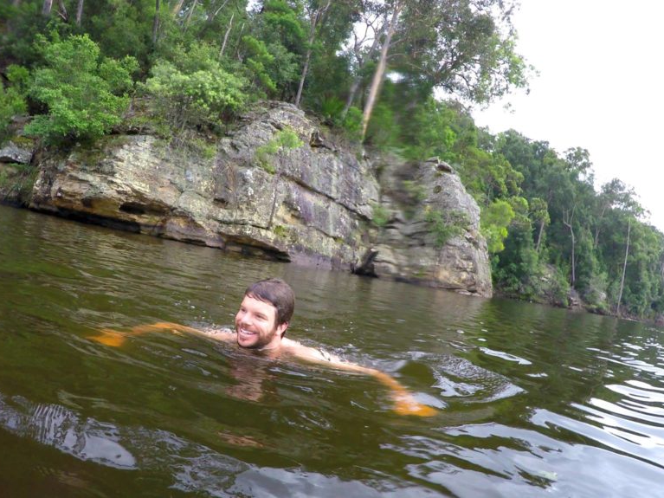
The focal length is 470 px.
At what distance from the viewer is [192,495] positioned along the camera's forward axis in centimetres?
159

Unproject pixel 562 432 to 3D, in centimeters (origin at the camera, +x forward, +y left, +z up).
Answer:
(329, -160, -128)

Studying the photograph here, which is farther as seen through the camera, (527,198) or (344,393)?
(527,198)

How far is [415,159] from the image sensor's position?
1122 inches

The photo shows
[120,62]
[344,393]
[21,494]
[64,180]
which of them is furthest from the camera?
[120,62]

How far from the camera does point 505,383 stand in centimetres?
452

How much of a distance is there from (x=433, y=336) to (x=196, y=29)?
2397 cm

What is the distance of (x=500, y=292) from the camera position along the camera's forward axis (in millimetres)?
38902

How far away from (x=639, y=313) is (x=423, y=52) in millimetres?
37633

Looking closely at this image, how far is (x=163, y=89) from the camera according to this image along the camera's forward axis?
60.8 ft

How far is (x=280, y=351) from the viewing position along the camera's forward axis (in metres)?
3.91

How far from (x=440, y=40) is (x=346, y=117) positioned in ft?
23.2

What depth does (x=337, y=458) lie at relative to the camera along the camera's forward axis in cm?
217

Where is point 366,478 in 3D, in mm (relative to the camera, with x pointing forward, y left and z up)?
(2019, -149, -990)

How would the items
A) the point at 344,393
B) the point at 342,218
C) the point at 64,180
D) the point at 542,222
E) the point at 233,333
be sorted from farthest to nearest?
the point at 542,222, the point at 342,218, the point at 64,180, the point at 233,333, the point at 344,393

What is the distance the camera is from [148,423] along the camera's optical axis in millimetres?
2094

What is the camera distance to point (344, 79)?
2784cm

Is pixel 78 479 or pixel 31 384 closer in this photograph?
pixel 78 479

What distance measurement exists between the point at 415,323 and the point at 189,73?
16664 millimetres

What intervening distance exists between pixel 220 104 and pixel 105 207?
652 cm

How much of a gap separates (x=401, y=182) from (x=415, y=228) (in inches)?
129

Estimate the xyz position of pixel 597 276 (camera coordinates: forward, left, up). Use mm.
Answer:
(45433, -25517, -2662)

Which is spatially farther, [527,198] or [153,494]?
[527,198]
